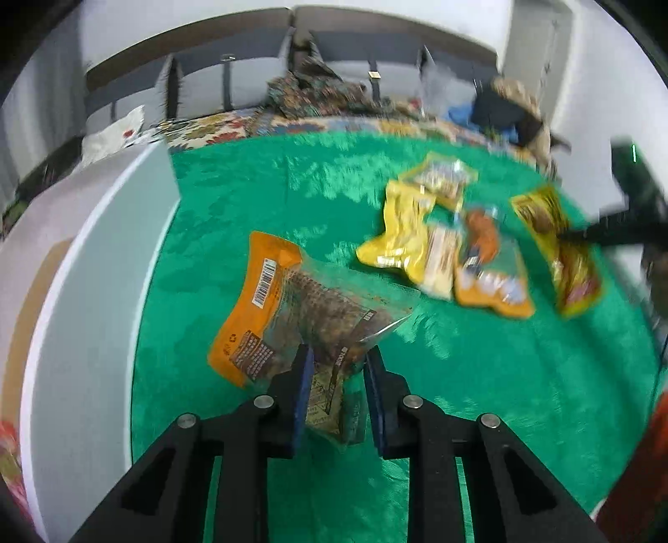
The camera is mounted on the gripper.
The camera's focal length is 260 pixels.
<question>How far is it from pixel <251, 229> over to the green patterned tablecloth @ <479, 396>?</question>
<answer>About 27.4cm, straight-line.</answer>
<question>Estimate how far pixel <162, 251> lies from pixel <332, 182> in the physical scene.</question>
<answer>Looks like 23.8cm.</answer>
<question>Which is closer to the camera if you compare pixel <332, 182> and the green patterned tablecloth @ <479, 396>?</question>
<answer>The green patterned tablecloth @ <479, 396> is nearer the lens.</answer>
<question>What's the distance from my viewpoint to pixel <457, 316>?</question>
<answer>21.1cm from the camera.</answer>
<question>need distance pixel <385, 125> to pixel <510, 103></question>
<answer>Best guess: 84.8cm.</answer>
